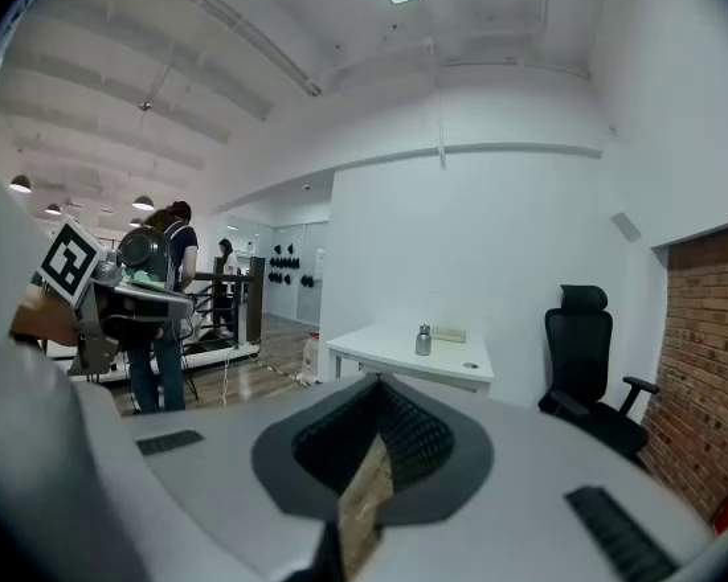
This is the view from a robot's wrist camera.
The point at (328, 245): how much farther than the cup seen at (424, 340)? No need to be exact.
91 cm.
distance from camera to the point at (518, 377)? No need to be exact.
107 cm.
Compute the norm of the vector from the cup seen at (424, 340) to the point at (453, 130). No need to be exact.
161 cm.
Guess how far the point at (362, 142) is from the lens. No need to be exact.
163 cm.
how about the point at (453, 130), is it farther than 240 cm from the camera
No.
